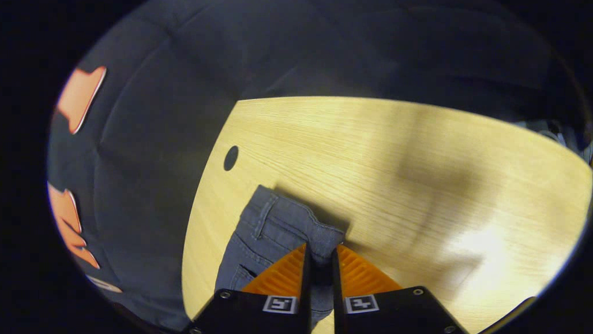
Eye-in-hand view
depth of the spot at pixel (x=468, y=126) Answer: approximately 0.100 m
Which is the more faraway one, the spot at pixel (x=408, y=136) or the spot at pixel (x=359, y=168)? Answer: the spot at pixel (x=359, y=168)
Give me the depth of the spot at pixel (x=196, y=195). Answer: approximately 0.466 m
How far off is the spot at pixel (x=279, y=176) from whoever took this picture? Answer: approximately 0.240 m
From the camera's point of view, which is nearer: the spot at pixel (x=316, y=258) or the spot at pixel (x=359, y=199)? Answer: the spot at pixel (x=316, y=258)
